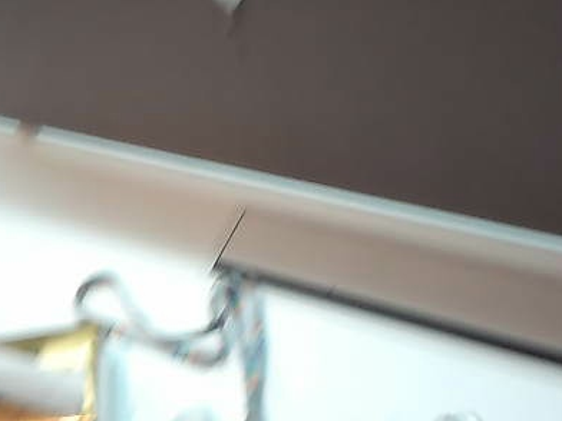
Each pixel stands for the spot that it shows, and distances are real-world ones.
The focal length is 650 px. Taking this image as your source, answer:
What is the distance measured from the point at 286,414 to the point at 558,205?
0.309 m

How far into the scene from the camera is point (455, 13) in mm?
507

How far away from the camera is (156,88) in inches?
26.64

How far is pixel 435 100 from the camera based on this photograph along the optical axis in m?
0.571

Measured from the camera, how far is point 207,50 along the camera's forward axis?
617 mm

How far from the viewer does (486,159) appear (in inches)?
23.62

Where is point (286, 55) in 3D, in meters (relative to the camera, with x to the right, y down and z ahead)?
(0.005, -0.141, 0.589)

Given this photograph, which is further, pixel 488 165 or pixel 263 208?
pixel 263 208

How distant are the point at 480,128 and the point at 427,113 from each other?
4.6 cm

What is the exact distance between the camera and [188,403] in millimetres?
556

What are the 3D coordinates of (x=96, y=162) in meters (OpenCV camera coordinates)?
(-0.224, -0.058, 0.780)

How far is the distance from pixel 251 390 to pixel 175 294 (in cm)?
13.1

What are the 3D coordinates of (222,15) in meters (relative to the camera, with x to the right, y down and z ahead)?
(-0.052, -0.176, 0.580)

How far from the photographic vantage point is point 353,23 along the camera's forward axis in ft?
1.781

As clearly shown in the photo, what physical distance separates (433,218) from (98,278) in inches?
13.86

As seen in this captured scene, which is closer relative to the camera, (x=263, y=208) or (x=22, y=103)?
(x=263, y=208)

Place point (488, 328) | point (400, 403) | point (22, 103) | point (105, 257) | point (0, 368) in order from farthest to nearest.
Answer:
1. point (22, 103)
2. point (105, 257)
3. point (488, 328)
4. point (400, 403)
5. point (0, 368)

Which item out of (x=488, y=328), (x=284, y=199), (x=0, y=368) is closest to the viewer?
(x=0, y=368)

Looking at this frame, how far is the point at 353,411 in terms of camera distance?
1.800ft

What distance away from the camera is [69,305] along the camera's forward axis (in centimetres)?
63.1

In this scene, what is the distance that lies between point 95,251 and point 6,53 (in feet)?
0.828

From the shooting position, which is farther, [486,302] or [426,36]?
[486,302]

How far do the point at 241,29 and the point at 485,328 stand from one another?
34.8 centimetres
